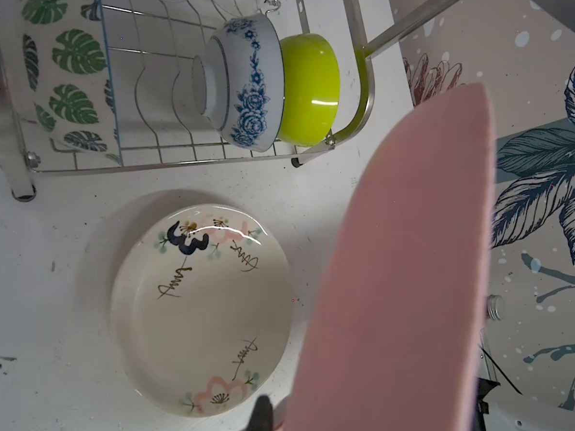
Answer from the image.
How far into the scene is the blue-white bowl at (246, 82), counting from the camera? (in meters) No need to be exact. 0.27 meters
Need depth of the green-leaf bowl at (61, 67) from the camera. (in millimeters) 190 millimeters
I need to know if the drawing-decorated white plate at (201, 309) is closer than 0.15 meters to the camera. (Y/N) N
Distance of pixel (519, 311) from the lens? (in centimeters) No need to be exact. 68 centimeters
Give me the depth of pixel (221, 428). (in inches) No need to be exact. 14 inches
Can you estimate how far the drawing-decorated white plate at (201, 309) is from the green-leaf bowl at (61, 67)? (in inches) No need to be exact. 9 inches
